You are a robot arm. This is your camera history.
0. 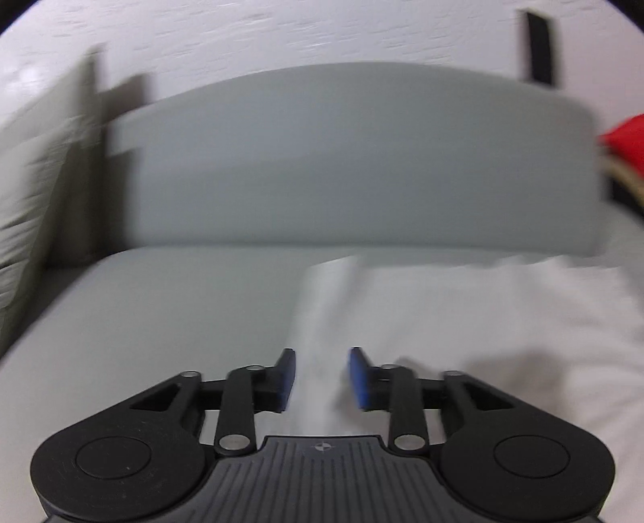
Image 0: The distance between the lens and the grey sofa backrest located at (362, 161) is 15.4 inches.
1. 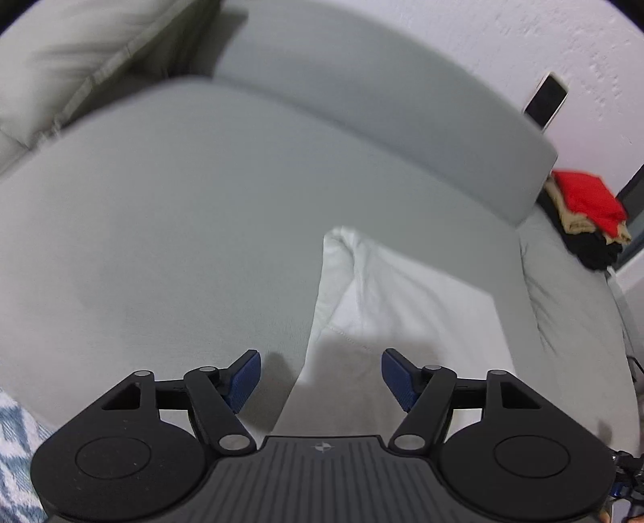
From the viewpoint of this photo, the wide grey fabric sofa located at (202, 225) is 10.8 inches away.
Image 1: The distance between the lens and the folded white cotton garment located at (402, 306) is 11.6 inches.
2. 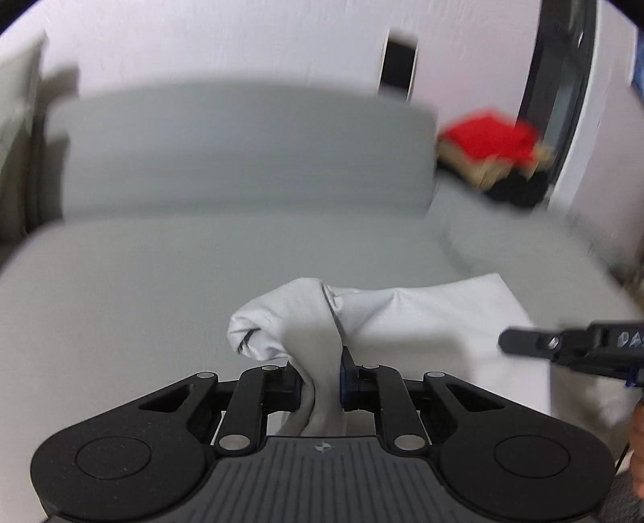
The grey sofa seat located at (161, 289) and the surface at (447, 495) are 14.3 inches apart.
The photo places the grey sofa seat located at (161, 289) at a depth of 13.1 inches.
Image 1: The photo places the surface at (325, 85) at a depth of 20.7 inches.
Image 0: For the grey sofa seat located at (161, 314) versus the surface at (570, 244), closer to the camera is the grey sofa seat located at (161, 314).
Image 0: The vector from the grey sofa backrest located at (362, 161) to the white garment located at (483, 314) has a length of 10.2 inches.
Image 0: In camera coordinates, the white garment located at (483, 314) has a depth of 10.1 inches.
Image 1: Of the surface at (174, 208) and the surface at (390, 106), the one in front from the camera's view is the surface at (174, 208).
